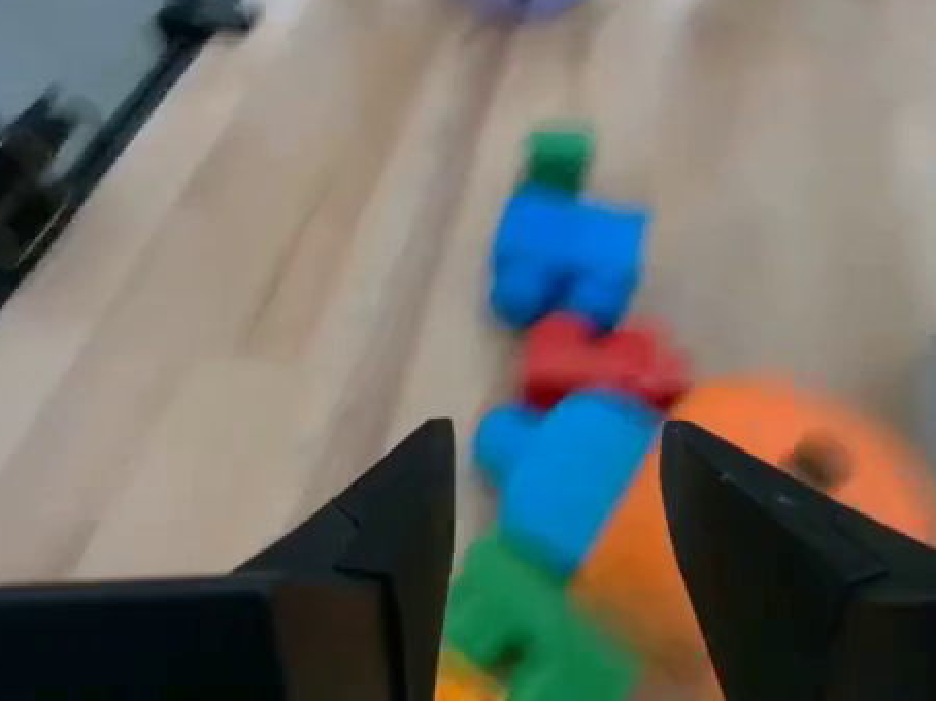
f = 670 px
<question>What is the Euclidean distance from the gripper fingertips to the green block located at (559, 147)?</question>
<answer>23.7 centimetres</answer>
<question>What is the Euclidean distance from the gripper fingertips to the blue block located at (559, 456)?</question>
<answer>12.4 centimetres</answer>
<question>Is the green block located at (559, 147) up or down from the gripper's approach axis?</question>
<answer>up</answer>
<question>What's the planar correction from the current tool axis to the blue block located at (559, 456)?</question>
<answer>right 1.0 centimetres; down 6.5 centimetres</answer>
